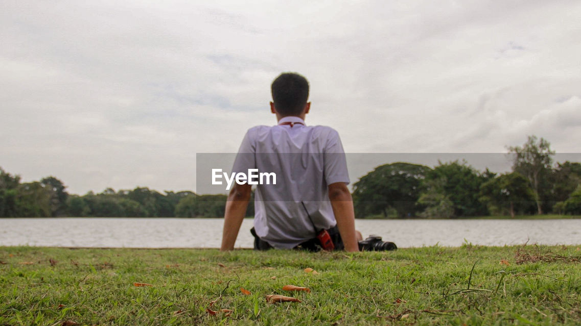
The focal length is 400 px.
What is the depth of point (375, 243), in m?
3.947
